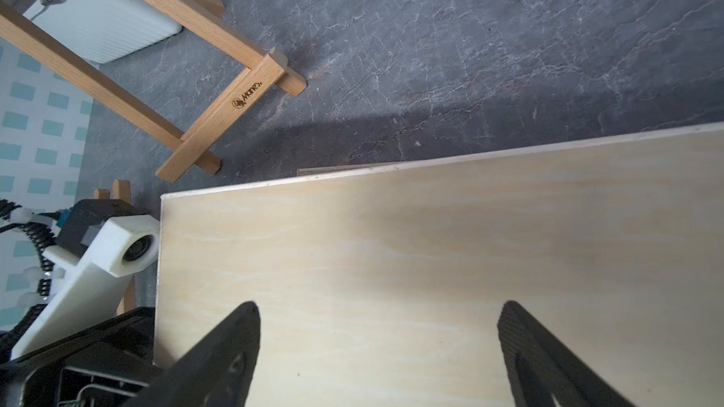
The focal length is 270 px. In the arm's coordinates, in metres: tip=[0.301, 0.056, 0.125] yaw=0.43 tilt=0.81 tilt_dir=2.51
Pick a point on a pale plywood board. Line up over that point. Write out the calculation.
Pale plywood board: pixel (620, 232)
Spot straight below the gripper: (431, 294)
Error right in the image ≈ 0.085 m
Error up in the image ≈ 0.030 m
Image right, in the arm's axes = (cos(yaw), sin(yaw)) = (cos(0.43), sin(0.43)) = (0.909, 0.417)
Image up, in the arm's axes = (-sin(yaw), cos(yaw)) = (-0.417, 0.909)
Move = error right · image right + error up · image up = 0.085 · (0.909, 0.417) + 0.030 · (-0.417, 0.909) = (0.065, 0.063) m
New position = tip + move = (0.301, 0.056) + (0.065, 0.063) = (0.366, 0.119) m
Length of the move = √(0.065² + 0.063²) = 0.091 m
Lined up already (within 0.02 m)? 0.091 ≥ 0.02, so no
